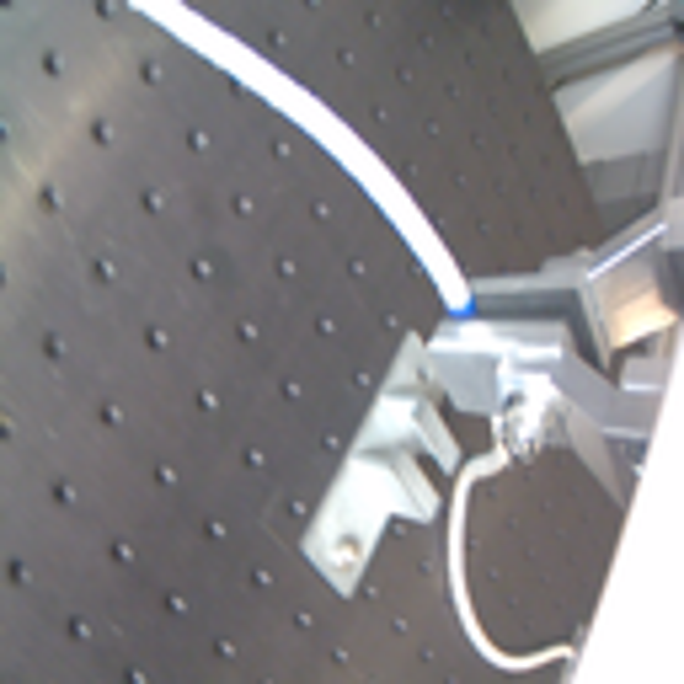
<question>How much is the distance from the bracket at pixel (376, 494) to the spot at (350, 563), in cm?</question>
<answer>Roughly 2.4 cm.</answer>
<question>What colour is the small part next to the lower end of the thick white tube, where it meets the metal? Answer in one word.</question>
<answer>Blue</answer>
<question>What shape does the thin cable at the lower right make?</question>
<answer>It bends in a U-like curve.</answer>
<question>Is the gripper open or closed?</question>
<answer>It can't be clearly told from this photo whether the gripper is open or closed.</answer>
